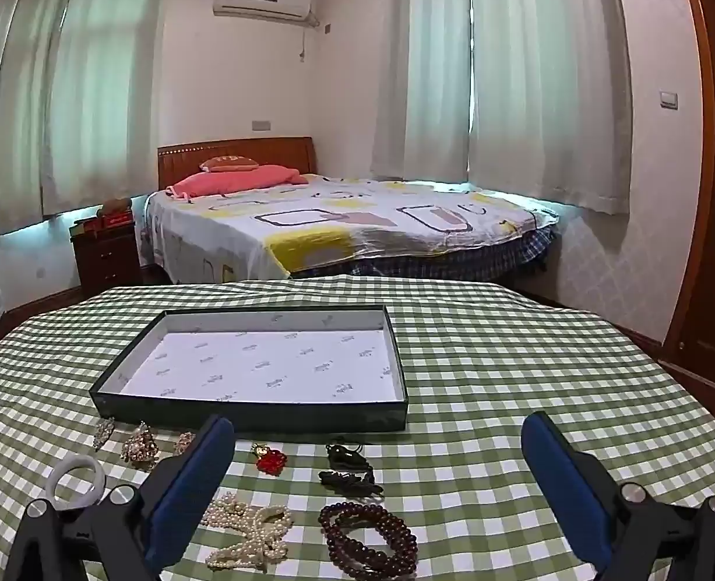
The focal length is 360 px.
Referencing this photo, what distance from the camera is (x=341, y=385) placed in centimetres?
37.0

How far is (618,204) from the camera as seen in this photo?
4.092 feet

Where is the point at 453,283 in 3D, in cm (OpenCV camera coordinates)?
(19.8, -1.6, 72.6)

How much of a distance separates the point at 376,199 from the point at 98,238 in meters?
1.746

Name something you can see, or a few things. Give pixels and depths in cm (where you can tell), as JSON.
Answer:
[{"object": "dark bead bracelet", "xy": [369, 544]}, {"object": "red pendant", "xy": [270, 460], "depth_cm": 26.0}, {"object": "pearl necklace", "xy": [253, 532]}]

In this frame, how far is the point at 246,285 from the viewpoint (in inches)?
27.05

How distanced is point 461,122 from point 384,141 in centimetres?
60.9

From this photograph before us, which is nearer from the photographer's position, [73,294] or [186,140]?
[73,294]

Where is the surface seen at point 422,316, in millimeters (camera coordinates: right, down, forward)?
(97, 39, 532)

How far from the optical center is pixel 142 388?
0.350 meters

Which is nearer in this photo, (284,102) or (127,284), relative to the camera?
(127,284)

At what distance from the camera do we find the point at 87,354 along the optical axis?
0.417 meters

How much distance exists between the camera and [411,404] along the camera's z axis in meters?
0.341

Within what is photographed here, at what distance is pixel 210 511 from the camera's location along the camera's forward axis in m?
0.210

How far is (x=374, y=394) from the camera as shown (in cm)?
35.5

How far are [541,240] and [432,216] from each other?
0.591 metres

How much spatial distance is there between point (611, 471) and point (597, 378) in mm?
163
